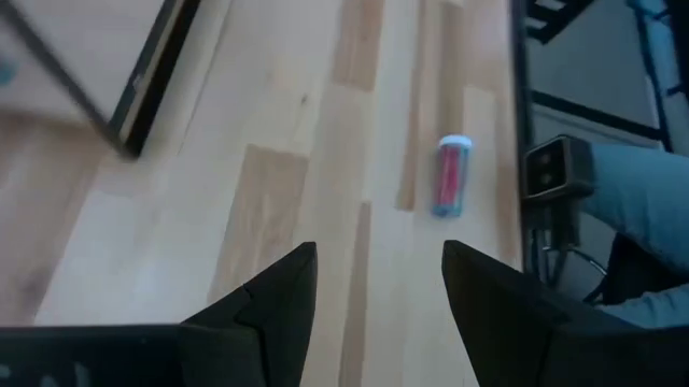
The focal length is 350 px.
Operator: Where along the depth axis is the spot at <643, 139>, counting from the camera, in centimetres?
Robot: Approximately 157.8 cm.
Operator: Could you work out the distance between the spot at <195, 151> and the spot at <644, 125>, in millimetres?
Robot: Around 2047 mm, point to point.
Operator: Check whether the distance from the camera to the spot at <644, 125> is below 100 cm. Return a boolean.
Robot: False
